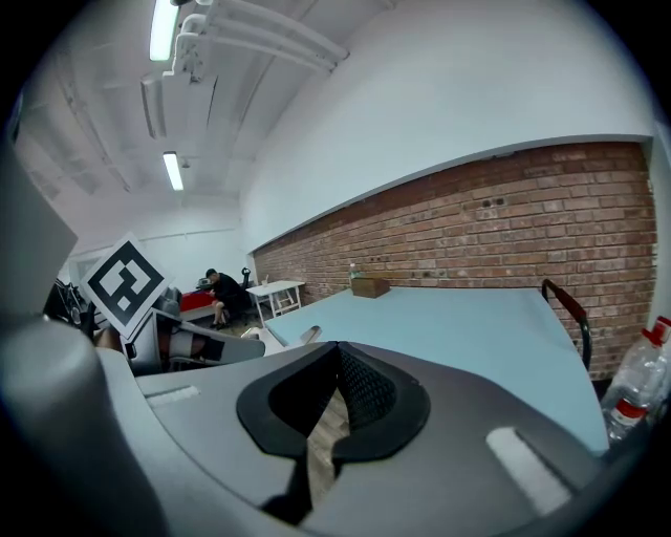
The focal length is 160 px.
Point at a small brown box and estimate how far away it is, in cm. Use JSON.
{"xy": [371, 287], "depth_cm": 91.0}
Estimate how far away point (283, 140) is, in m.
1.622
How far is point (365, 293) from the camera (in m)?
0.954
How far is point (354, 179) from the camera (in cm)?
100.9
